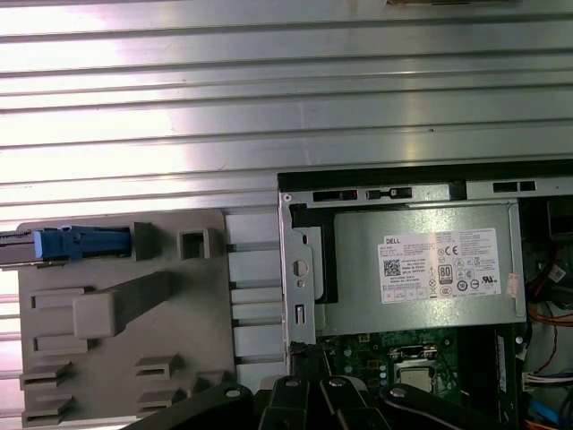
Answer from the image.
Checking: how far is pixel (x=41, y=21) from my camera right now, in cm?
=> 38.1 cm
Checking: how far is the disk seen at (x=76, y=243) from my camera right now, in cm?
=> 24.6 cm
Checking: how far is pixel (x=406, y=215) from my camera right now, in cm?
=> 22.3 cm
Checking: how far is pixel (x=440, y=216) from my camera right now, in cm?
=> 22.4 cm
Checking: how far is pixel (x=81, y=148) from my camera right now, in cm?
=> 37.9 cm
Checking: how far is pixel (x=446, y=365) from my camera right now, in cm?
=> 35.7 cm
